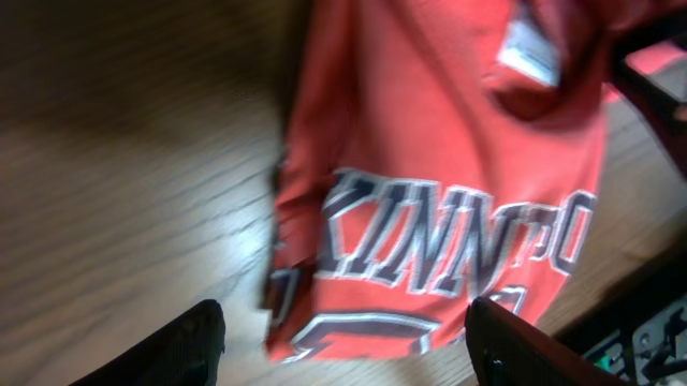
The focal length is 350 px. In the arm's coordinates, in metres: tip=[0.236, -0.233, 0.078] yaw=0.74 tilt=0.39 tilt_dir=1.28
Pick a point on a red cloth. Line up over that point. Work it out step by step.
Red cloth: pixel (442, 169)
Going straight down, the gripper lands at: (291, 227)
Offset right in the picture: about 0.054 m
Offset up in the picture: about 0.031 m
Picture right, in the arm's axes = (cos(yaw), sin(yaw)) = (cos(0.74), sin(0.74)) = (0.738, 0.674)
Picture up, in the arm's axes = (-sin(yaw), cos(yaw)) = (-0.674, 0.738)
Move = offset right * picture right + offset up * picture up = 0.054 * (0.738, 0.674) + 0.031 * (-0.674, 0.738) = (0.019, 0.059) m
Target = tip + move = (0.236, -0.233) + (0.019, 0.059) = (0.255, -0.174) m
Length of the move = sqrt(0.019^2 + 0.059^2) = 0.062 m
Lined up already (within 0.02 m)? 0.062 >= 0.02, so no
